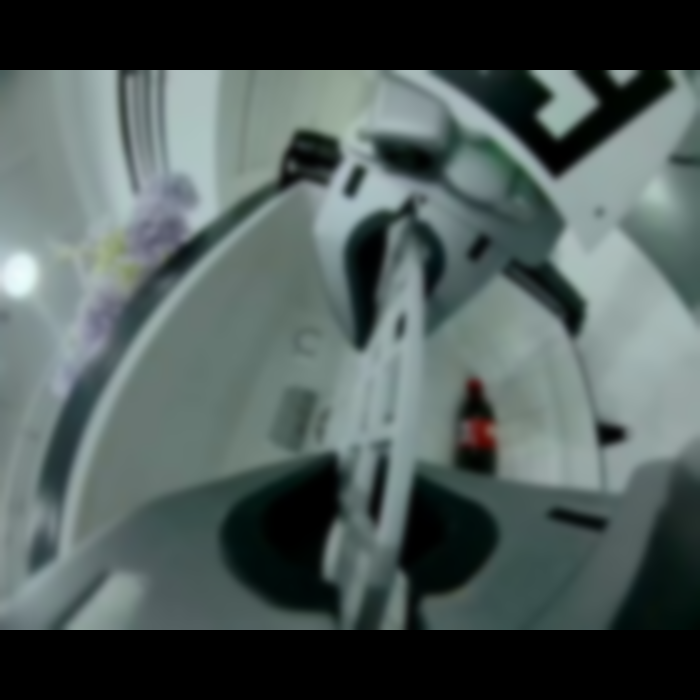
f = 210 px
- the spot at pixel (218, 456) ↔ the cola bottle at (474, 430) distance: 35.0 cm
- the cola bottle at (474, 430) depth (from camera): 27.6 cm
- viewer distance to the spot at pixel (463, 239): 8.0 cm
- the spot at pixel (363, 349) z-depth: 14.1 cm
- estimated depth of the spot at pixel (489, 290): 23.7 cm
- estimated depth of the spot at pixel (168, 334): 9.0 cm
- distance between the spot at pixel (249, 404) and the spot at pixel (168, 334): 19.2 cm
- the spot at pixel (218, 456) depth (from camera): 19.8 cm
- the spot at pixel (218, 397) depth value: 17.2 cm
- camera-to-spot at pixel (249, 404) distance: 25.9 cm
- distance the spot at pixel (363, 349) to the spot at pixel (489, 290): 21.5 cm
